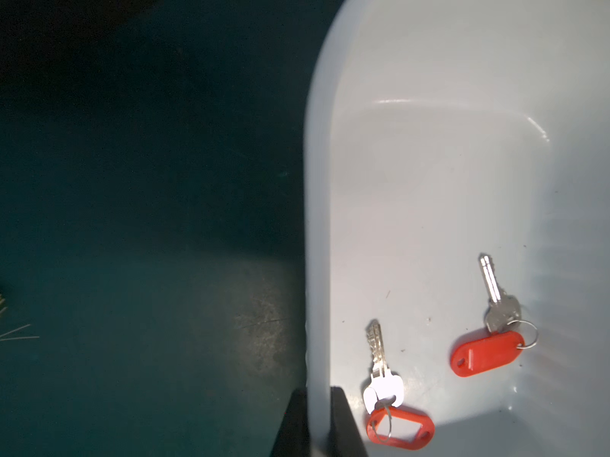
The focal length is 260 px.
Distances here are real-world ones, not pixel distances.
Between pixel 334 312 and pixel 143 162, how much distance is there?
113 mm

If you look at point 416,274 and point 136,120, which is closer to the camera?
point 136,120

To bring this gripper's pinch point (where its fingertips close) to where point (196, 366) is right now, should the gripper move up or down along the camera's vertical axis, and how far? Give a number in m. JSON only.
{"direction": "down", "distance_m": 0.018}

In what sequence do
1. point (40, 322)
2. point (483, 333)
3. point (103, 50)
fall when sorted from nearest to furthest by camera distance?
point (103, 50) → point (40, 322) → point (483, 333)

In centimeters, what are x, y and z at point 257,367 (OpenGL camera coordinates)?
(-2.8, -7.9, -15.2)

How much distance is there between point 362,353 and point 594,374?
11.8 centimetres

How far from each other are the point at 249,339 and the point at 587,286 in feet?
0.593

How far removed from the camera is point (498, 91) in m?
0.118

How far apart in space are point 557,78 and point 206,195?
164mm

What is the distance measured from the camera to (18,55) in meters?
0.101

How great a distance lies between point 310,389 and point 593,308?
15.4 cm

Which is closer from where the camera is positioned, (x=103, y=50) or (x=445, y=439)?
(x=103, y=50)

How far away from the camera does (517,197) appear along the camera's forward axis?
5.33 inches

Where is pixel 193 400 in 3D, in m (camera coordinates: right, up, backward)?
(-0.066, -0.096, -0.151)

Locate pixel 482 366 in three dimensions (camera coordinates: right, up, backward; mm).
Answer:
(110, -80, -148)

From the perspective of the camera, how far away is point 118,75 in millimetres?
107

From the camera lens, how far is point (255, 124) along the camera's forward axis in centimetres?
11.8

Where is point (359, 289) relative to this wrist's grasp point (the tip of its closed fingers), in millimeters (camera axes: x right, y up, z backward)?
(25, 24, -46)

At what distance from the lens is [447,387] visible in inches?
6.07

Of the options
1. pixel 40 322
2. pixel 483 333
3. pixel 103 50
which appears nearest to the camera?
pixel 103 50

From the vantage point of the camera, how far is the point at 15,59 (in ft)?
0.332

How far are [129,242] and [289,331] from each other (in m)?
0.092

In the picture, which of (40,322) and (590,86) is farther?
(40,322)

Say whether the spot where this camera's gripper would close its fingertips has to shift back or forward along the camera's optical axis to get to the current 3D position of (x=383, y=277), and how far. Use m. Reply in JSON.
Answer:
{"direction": "forward", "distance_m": 0.046}

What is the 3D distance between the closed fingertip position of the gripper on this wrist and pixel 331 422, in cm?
2.3

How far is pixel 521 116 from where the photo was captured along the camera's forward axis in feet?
0.408

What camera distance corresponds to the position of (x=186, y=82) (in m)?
0.110
